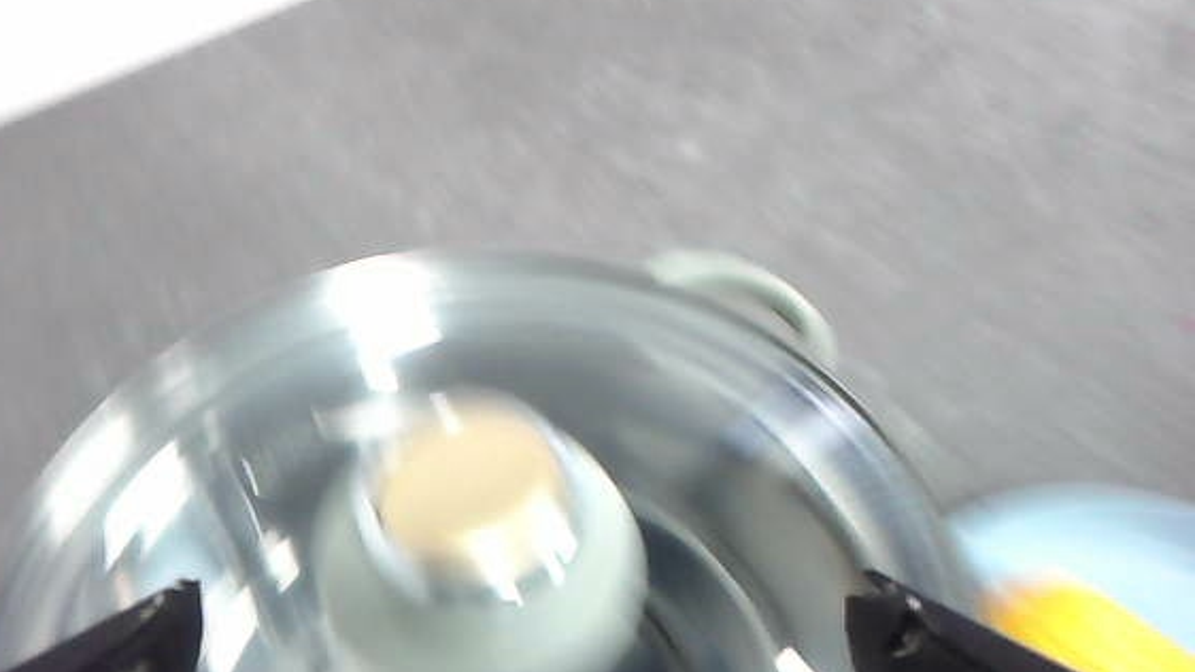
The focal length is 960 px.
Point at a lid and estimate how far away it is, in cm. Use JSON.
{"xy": [526, 526], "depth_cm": 19.1}
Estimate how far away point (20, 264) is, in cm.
51.3
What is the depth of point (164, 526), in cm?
27.1
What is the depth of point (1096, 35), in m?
0.592
